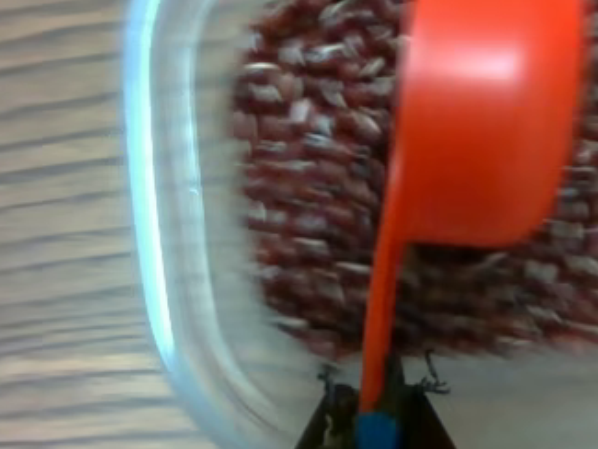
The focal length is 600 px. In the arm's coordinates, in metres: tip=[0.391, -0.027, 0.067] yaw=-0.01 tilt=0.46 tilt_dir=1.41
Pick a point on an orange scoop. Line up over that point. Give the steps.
Orange scoop: at (492, 67)
Spot straight below the gripper: (371, 329)
Error right in the image ≈ 0.018 m
Error up in the image ≈ 0.058 m
Image right, in the arm's axes = (cos(yaw), sin(yaw)) = (cos(-0.01), sin(-0.01)) = (1.000, -0.010)
Image up, in the arm's axes = (-sin(yaw), cos(yaw)) = (0.010, 1.000)
Move = error right * image right + error up * image up = 0.018 * (1.000, -0.010) + 0.058 * (0.010, 1.000) = (0.019, 0.058) m
Goal = tip + move = (0.391, -0.027) + (0.019, 0.058) = (0.410, 0.031) m
Length of the move = sqrt(0.019^2 + 0.058^2) = 0.061 m
Lined up before moving (within 0.02 m)? 0.061 >= 0.02, so no
